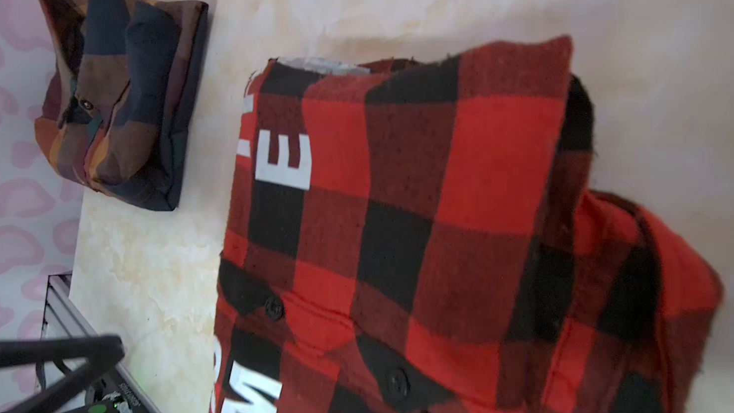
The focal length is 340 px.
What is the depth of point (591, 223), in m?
0.129
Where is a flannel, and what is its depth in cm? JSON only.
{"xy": [434, 277], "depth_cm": 12.9}
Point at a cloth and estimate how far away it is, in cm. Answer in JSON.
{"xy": [112, 121], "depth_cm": 34.3}
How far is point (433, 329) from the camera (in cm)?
13.0
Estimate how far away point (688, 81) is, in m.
0.137
